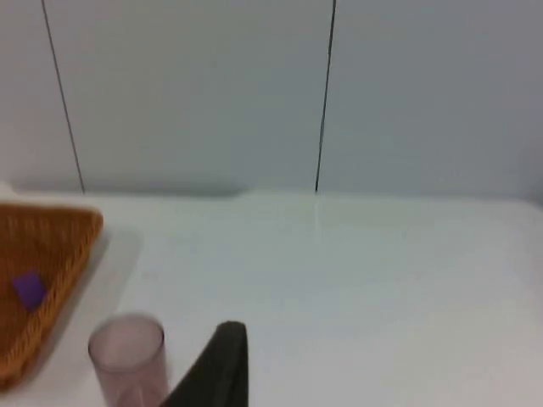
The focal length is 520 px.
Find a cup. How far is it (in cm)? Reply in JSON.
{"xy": [127, 343], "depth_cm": 52.8}
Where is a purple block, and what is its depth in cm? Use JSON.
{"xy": [29, 287], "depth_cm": 61.9}
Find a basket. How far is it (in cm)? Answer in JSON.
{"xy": [47, 241], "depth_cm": 72.9}
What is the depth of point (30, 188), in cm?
90.3
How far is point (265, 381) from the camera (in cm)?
56.4
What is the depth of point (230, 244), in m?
0.768
